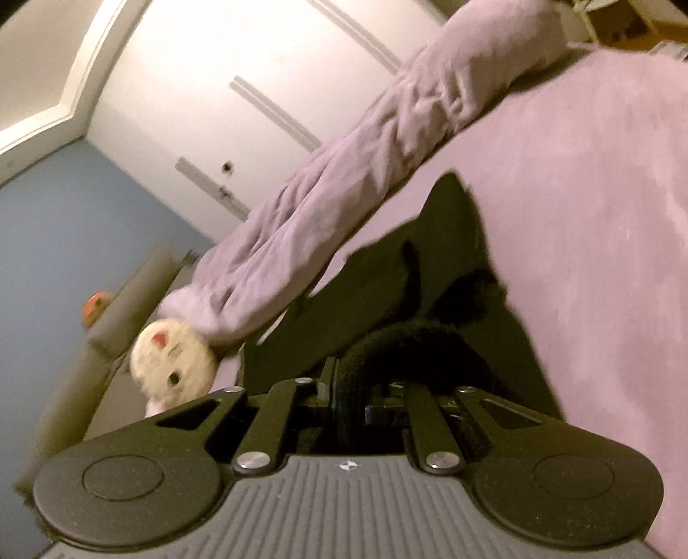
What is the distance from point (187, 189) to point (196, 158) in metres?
0.299

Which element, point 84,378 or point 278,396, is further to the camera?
point 84,378

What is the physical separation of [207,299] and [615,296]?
86.1 centimetres

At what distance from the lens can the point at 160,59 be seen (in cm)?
158.9

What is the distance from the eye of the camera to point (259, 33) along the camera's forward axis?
1550 millimetres

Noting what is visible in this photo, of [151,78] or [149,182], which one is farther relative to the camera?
[149,182]

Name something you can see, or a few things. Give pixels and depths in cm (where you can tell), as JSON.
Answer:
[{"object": "rolled mauve blanket", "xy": [366, 181], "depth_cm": 61.6}, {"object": "cream plush toy", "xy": [171, 369], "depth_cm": 84.1}, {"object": "blue wall", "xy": [64, 240]}]

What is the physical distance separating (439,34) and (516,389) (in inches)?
24.51

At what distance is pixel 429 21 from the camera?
1439mm

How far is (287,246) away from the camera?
69.6 cm

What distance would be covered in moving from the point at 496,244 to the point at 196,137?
2435mm

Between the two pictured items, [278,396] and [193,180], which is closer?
[278,396]

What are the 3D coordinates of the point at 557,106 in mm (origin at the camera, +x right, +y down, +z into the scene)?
(298, -263, 328)

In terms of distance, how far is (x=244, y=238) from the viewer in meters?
1.081

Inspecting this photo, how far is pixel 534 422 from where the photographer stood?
6.8 cm

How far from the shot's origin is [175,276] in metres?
1.882

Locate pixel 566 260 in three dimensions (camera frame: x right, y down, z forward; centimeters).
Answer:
(17.7, -2.5, 21.6)

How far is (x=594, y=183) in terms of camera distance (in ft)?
0.741
